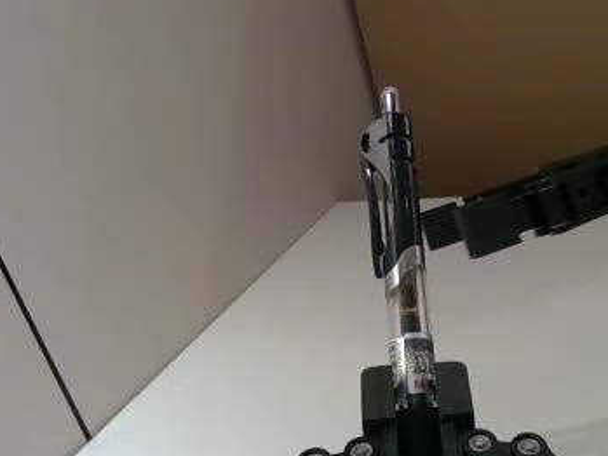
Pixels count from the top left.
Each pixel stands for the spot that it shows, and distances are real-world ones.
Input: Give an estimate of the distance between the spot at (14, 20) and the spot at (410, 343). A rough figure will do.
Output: About 19 inches.
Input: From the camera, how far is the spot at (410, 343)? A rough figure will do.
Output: I'd say 6 inches.
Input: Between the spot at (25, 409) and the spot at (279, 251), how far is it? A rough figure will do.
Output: Roughly 13 inches.
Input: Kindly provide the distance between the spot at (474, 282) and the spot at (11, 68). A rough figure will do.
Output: The distance is about 17 inches.
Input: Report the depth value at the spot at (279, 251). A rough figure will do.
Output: Estimated at 32 inches.
